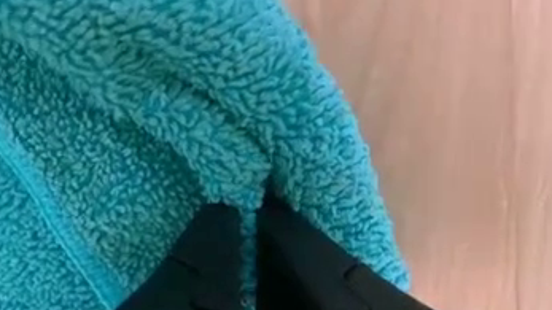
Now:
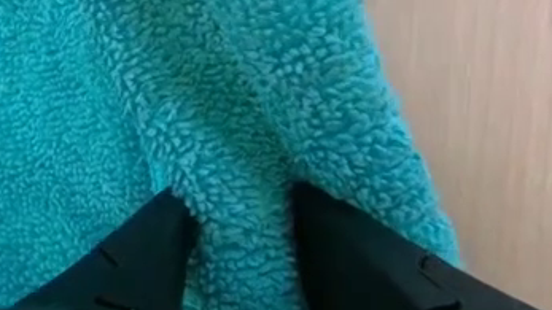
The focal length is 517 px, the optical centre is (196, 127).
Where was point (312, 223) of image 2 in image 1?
on the gripper
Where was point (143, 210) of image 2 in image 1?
on the gripper
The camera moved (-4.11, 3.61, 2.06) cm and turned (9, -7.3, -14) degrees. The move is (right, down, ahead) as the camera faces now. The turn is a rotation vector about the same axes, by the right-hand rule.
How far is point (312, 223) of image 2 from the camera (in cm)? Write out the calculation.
Same point in image 1: it moves with the camera, so can't triangulate
Estimated depth: about 9.3 cm
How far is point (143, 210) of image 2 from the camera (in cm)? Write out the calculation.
Same point in image 1: it moves with the camera, so can't triangulate
Estimated depth: about 9.0 cm
